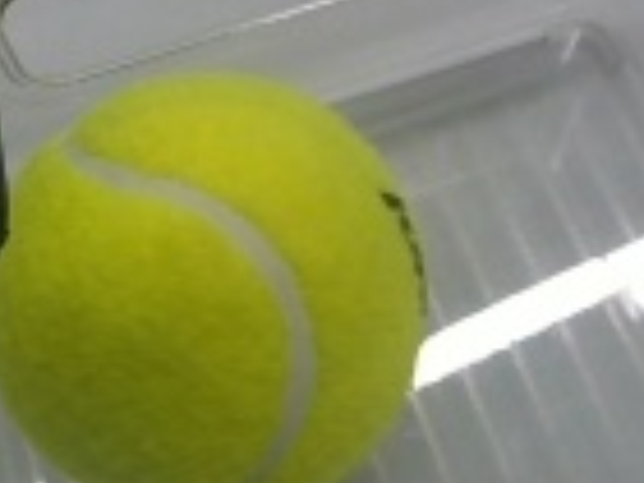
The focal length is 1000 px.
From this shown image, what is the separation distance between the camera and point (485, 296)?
186 millimetres

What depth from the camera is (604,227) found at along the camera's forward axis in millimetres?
190

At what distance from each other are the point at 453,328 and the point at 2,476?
0.271ft

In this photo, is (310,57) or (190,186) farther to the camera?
(310,57)

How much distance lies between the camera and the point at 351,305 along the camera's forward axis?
13.7 cm

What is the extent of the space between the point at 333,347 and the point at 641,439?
0.227 feet

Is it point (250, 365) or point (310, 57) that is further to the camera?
point (310, 57)

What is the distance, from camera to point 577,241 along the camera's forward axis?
7.45 inches

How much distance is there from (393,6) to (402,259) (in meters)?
0.083

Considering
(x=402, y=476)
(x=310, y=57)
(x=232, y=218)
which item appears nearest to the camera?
(x=232, y=218)

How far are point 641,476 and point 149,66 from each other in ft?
0.401

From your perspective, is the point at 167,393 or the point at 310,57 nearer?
the point at 167,393

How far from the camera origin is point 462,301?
0.186 m

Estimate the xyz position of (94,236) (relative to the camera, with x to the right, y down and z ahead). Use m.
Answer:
(-0.030, -0.001, 0.131)

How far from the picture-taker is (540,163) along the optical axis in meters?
0.196

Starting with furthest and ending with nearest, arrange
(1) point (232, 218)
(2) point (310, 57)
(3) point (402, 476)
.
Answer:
(2) point (310, 57) > (3) point (402, 476) > (1) point (232, 218)

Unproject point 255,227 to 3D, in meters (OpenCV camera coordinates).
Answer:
(-0.009, -0.002, 0.131)

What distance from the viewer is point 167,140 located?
0.135 m

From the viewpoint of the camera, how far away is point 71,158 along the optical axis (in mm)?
138

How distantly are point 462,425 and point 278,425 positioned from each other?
5.0 cm

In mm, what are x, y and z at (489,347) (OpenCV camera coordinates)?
(30, 19, 182)

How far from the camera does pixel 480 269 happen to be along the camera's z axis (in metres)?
0.188
